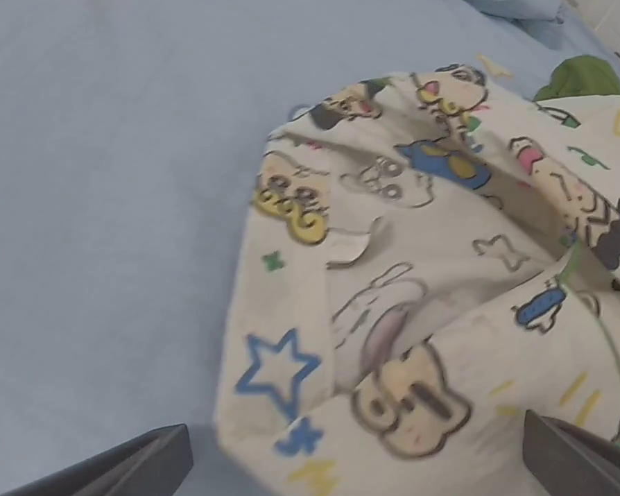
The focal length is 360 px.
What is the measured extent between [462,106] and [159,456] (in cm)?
14.8

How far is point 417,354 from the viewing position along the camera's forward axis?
97mm

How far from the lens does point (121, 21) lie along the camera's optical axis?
0.20 meters

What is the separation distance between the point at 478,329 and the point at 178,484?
94 millimetres

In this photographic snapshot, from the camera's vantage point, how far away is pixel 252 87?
185mm

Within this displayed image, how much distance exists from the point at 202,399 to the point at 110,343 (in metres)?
0.03

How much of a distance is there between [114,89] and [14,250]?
0.10 m

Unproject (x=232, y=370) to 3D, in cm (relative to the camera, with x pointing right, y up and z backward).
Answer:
(-2.3, -3.6, -10.2)

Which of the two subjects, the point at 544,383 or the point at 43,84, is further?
the point at 43,84

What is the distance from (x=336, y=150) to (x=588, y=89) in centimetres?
15.9

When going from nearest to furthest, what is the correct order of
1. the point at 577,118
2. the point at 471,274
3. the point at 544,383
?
the point at 544,383, the point at 471,274, the point at 577,118

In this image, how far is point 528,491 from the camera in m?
0.08

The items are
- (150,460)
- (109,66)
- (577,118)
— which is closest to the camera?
(150,460)

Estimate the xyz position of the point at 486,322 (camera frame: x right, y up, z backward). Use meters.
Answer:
(0.053, -0.023, -0.100)

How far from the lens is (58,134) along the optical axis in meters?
0.14

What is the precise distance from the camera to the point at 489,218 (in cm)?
13.8

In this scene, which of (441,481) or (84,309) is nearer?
(441,481)

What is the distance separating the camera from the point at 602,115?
14.1 centimetres

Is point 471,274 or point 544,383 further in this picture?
point 471,274

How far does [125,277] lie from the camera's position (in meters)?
0.12

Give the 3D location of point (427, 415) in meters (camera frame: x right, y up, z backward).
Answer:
(0.032, -0.047, -0.091)

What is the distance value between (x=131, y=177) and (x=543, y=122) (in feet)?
0.56

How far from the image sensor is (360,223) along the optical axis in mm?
139
